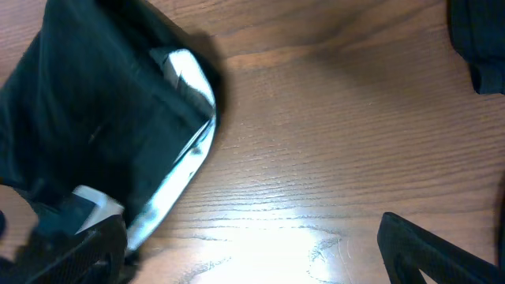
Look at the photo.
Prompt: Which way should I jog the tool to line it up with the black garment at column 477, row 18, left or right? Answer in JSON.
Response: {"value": "right"}

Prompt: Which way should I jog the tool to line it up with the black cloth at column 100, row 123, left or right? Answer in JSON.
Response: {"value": "left"}

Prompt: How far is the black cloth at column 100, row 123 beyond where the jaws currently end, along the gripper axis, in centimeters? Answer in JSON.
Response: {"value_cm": 19.6}

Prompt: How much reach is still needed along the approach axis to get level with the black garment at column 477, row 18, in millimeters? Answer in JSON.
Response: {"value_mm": 162}

